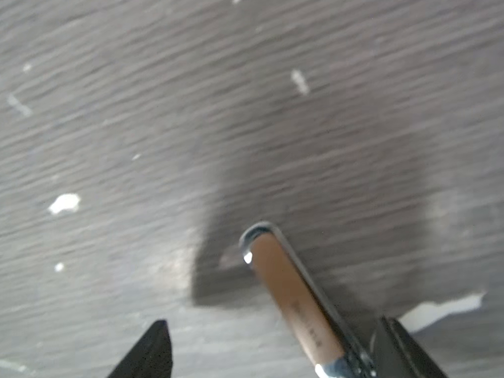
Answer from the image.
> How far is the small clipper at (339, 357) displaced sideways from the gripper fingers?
Probably 1.4 cm to the right.
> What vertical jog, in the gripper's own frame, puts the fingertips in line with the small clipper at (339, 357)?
0.5 cm down.
